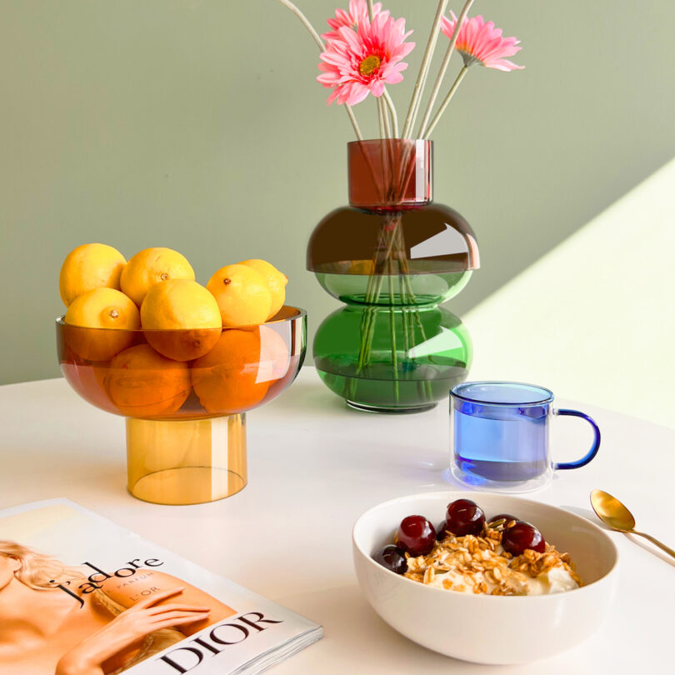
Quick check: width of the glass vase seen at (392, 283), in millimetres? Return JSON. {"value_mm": 155}
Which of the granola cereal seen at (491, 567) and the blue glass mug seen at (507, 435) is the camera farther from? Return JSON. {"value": "blue glass mug"}
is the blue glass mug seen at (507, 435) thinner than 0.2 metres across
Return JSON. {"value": true}
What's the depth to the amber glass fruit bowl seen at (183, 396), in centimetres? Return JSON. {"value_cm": 91.3}
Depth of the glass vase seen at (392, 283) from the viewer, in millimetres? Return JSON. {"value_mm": 1215}
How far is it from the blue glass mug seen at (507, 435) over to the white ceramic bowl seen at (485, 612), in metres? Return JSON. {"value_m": 0.313}
